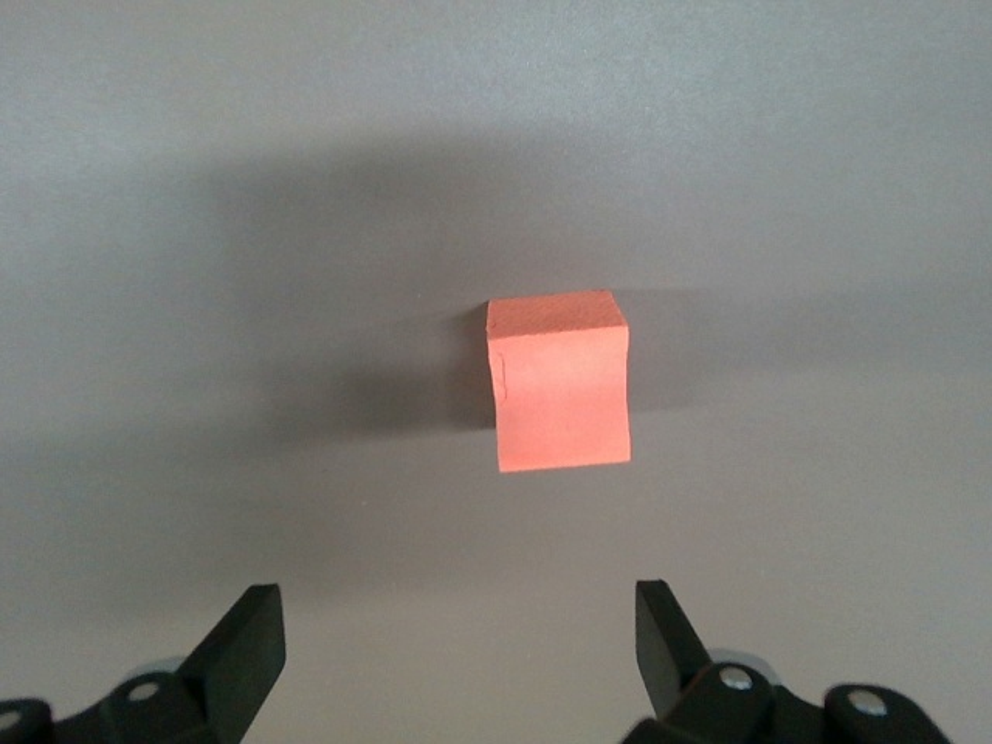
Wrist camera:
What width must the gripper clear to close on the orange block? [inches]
2.3 in
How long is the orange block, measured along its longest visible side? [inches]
3.3 in
